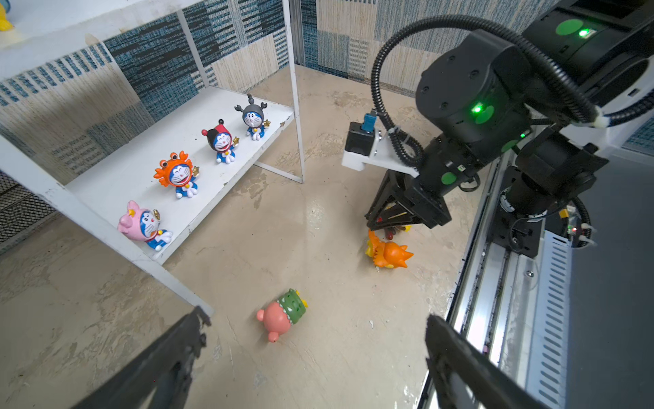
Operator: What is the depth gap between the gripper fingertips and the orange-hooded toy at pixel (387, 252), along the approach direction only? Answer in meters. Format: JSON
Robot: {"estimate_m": 0.221}
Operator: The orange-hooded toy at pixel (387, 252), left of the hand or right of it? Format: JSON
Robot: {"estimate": "right"}
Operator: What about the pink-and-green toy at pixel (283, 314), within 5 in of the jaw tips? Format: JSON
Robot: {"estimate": false}
